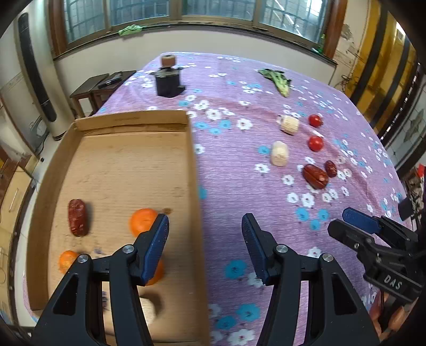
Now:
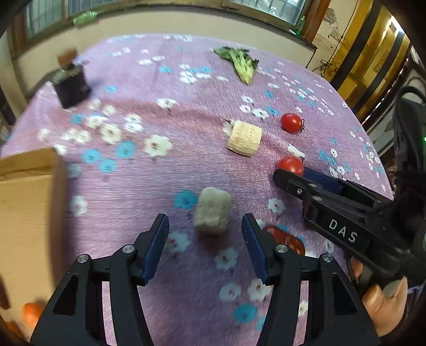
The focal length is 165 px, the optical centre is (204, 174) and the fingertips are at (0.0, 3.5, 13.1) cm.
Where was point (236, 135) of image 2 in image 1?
[286, 121]
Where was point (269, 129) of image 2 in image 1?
[302, 123]
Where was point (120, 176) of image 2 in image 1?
[224, 136]
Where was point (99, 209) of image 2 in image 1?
[214, 151]
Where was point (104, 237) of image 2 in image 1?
[220, 164]
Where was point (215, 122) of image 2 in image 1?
[272, 116]
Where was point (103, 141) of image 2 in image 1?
[208, 118]
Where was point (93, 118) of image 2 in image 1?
[198, 104]
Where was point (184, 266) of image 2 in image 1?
[268, 180]
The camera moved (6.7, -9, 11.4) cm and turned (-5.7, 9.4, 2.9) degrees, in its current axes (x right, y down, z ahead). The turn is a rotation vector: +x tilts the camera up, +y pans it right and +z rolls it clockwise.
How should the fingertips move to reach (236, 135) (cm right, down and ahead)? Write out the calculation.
Match in image 1: (286, 121)
Lens distortion: too large to triangulate
Depth: about 15.5 cm
Right of the camera: about 3.1 cm
Down from the camera: about -3.9 cm
From the fingertips = (right, down, depth) - fingertips = (3.1, -3.9, 15.5) - (0.0, 3.5, 13.1) = (3.1, -7.4, 2.4) cm
Would closing now pinch that exact spot? no
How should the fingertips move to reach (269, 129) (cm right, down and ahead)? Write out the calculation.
Match in image 1: (302, 123)
Lens distortion: too large to triangulate
Depth: about 20.9 cm
Right of the camera: about 8.9 cm
Down from the camera: about -6.3 cm
From the fingertips = (right, down, depth) - fingertips = (8.9, -6.3, 20.9) - (0.0, 3.5, 13.1) = (8.9, -9.8, 7.8) cm
Would closing now pinch that exact spot? no
